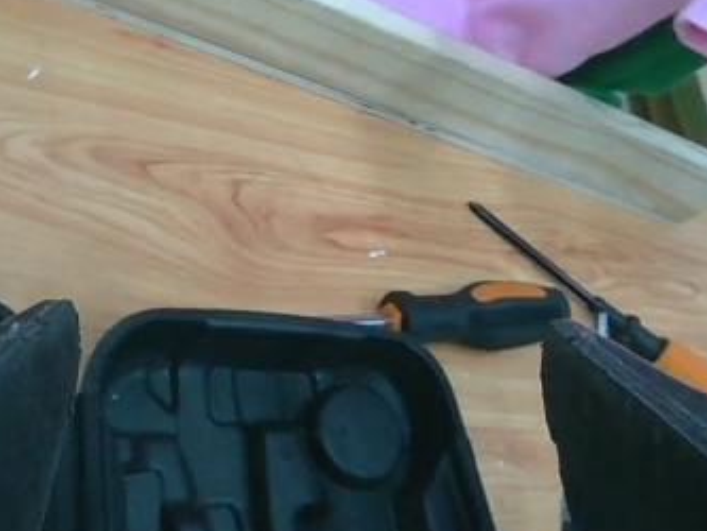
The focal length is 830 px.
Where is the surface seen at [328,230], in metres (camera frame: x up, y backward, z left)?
(0.016, -0.368, 0.012)

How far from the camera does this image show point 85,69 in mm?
335

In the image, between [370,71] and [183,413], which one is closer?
[183,413]

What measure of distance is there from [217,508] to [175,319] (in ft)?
0.211

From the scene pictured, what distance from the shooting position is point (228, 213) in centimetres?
34.2

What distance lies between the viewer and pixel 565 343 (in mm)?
138

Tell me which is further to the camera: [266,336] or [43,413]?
[266,336]

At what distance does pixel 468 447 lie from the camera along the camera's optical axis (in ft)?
1.024

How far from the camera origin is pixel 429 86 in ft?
1.316

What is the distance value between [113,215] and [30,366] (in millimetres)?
197

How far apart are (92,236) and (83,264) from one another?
1.2cm

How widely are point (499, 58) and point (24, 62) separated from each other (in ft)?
0.721

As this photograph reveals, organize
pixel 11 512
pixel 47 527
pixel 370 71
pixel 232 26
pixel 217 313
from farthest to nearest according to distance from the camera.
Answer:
pixel 370 71
pixel 232 26
pixel 217 313
pixel 47 527
pixel 11 512

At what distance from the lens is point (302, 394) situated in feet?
1.033

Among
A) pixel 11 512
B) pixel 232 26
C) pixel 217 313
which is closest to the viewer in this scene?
pixel 11 512

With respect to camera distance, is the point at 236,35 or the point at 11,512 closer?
the point at 11,512

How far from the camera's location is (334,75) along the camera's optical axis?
0.393 metres

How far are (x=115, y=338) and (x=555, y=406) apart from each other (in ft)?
0.511

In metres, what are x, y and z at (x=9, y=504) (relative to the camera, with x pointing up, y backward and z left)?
(-0.034, -0.117, 0.049)

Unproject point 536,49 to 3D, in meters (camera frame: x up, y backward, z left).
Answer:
(0.109, -0.421, -0.092)

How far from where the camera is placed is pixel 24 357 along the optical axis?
120 millimetres

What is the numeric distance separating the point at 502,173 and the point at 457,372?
0.131 metres

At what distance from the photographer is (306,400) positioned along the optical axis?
314 mm
